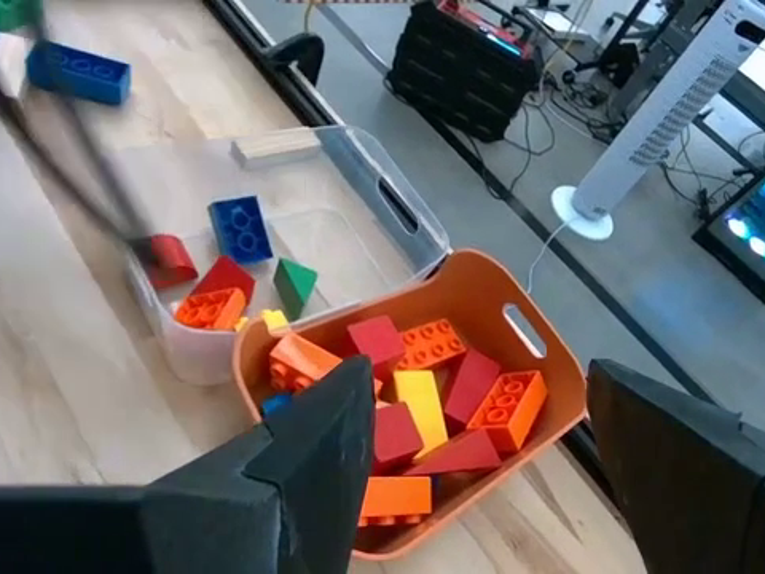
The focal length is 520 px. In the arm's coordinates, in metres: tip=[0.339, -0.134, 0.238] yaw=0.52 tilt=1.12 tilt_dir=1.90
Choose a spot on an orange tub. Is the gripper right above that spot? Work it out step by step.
Orange tub: at (558, 404)
Spot straight below the gripper: below the picture
Offset right in the picture ≈ 0.149 m
Offset up in the picture ≈ 0.119 m
Picture right, in the arm's axes = (cos(yaw), sin(yaw)) = (cos(0.52), sin(0.52)) = (0.868, 0.497)
Picture up, in the arm's axes = (-sin(yaw), cos(yaw)) = (-0.497, 0.868)
Move = offset right × picture right + offset up × picture up = 0.149 × (0.868, 0.497) + 0.119 × (-0.497, 0.868) = (0.070, 0.177) m
Target = tip + move = (0.339, -0.134) + (0.070, 0.177) = (0.409, 0.043) m
Distance to move = √(0.070² + 0.177²) = 0.190 m
Lined up (within 0.02 m)? 0.190 ≥ 0.02, so no
